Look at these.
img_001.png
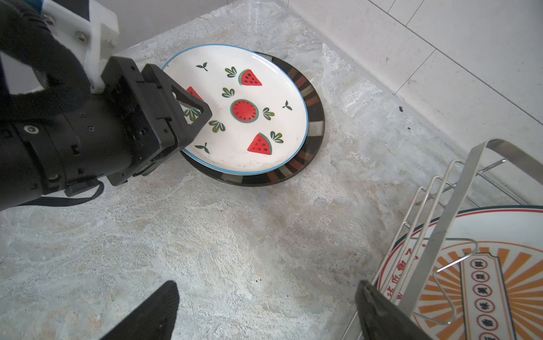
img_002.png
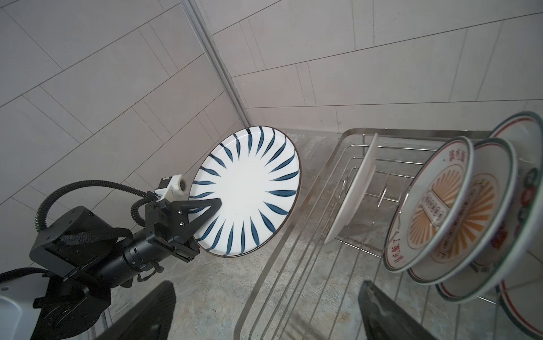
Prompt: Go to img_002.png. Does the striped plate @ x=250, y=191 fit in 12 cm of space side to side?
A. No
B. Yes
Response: A.

